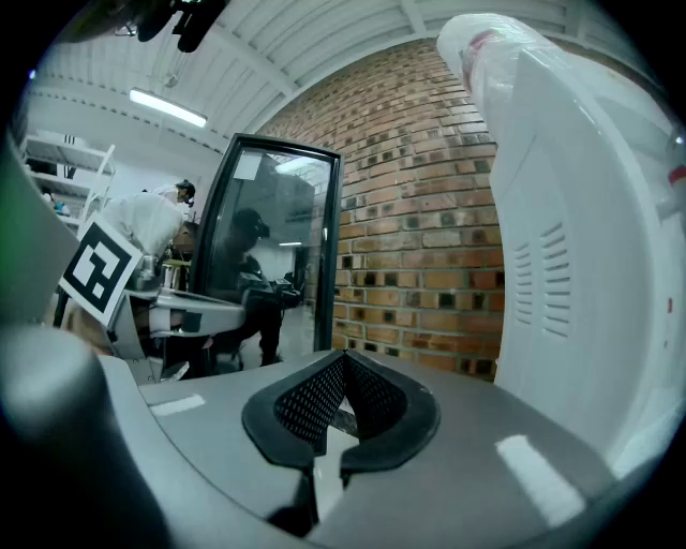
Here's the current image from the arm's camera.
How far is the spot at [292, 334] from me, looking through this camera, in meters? about 0.398 meters
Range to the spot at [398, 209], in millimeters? about 511 millimeters
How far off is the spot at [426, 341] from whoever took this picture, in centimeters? about 42.1 centimeters
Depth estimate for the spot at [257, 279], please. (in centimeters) about 38.4 centimeters
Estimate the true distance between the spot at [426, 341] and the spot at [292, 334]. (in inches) about 14.8 inches
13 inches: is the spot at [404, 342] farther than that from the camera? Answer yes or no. yes
